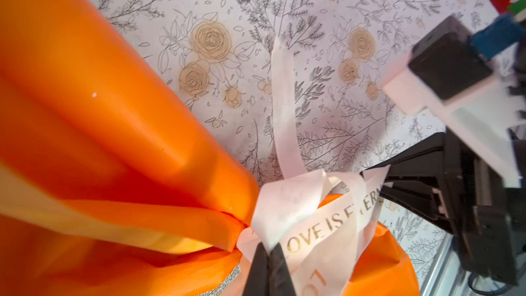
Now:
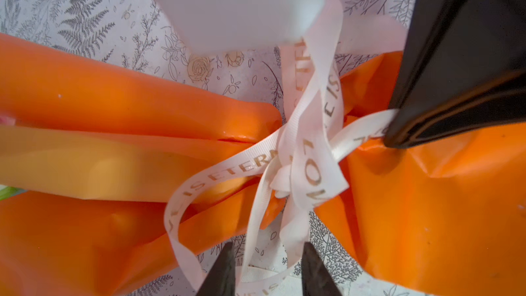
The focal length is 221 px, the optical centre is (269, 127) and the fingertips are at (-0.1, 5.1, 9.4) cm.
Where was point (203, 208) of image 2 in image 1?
[165, 262]
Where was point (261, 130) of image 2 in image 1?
[249, 209]
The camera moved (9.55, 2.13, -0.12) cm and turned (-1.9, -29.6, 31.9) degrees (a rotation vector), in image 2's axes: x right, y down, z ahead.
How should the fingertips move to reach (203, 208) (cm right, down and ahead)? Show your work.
Same point in image 1: (165, 262)
Lens distortion: small
With the camera's turn undone = (165, 262) rotated by (1.9, 29.6, -31.9) degrees = (361, 253)
Disparity in x = 361 - 203 = 158 px
Pixels from centre = 361 - 269 = 92 px
Depth = (focal length * move right - pixels from centre * move ahead) / disparity = (221 * 9.55 - 92 * (-0.12)) / 158 = (2110.55 - (-11.04)) / 158 = 2121.59 / 158 = 13.4 cm
Right of the camera ~ -4.0 cm
Down from the camera ~ 4.6 cm
From the fingertips = (right, down, depth) - fingertips = (-4.0, 4.6, 13.4) - (-0.1, 5.1, 9.4) = (-3.9, -0.5, 4.0) cm
Between the fingers? no
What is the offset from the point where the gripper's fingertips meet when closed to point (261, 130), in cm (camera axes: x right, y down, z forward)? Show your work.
Same point in image 1: (249, 209)
Lens distortion: small
With the camera's turn undone = (249, 209) rotated by (1.9, 29.6, -31.9) degrees = (416, 176)
Disparity in x = 416 - 261 = 155 px
Pixels from centre = 416 - 269 = 147 px
Depth = (focal length * move right - pixels from centre * move ahead) / disparity = (221 * 9.55 - 147 * (-0.12)) / 155 = (2110.55 - (-17.64)) / 155 = 2128.19 / 155 = 13.7 cm
Right of the camera = (x - centre x) * depth / focal length = (261 - 269) * 13.7 / 221 = -0.5 cm
Down from the camera = (y - centre y) * depth / focal length = (130 - 127) * 13.7 / 221 = 0.2 cm
From the fingertips = (right, down, depth) - fingertips = (-0.5, 0.2, 13.7) - (-0.1, 5.1, 9.4) = (-0.4, -4.9, 4.3) cm
Between the fingers? no
